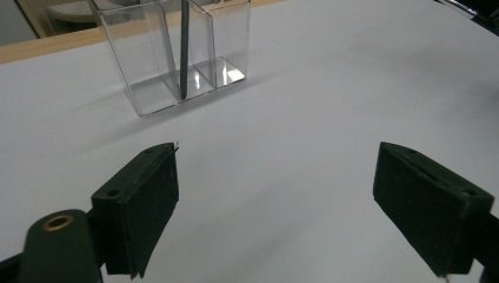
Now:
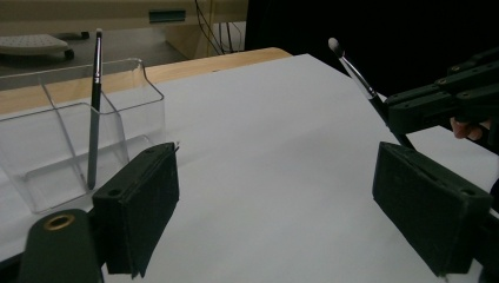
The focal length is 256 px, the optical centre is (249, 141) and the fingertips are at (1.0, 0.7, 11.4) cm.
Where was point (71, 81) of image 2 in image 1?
out of view
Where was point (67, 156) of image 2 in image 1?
[158, 73]
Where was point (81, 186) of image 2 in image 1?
[174, 96]
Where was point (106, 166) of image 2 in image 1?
[193, 82]
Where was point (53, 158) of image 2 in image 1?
[148, 75]
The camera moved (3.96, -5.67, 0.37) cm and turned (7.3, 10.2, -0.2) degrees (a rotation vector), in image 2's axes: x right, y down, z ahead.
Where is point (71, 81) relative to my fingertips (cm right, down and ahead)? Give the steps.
Match in image 1: out of view, so can't triangulate
Depth by eye ≈ 22.8 cm
Right of the camera ≈ -16.1 cm
Down from the camera ≈ -5.3 cm
From the fingertips = (right, down, depth) − fingertips = (-16.1, -5.3, 22.8) − (1.0, 0.7, 11.4) = (-17.1, -6.0, 11.4) cm
Would the fingertips close on that exact spot? no
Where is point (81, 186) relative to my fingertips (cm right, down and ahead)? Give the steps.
Match in image 1: (174, 96)
Lens distortion: small
Corrected for the turn = (174, 96) rotated by (-7.3, -10.2, 0.2) degrees = (123, 127)
Parallax in y = 127 − 186 = -59 px
Pixels from centre = 127 − 141 = -14 px
Depth = (focal length × move down − pixels from centre × move ahead) / parallax = (256 × (-5.67) − (-14) × 0.37) / (-59) = (-1451.52 − (-5.18)) / (-59) = -1446.34 / (-59) = 24.5 cm
Right of the camera ≈ -16.3 cm
Down from the camera ≈ 4.4 cm
From the fingertips = (right, down, depth) − fingertips = (-16.3, 4.4, 24.5) − (1.0, 0.7, 11.4) = (-17.3, 3.7, 13.1) cm
Would the fingertips close on that exact spot? no
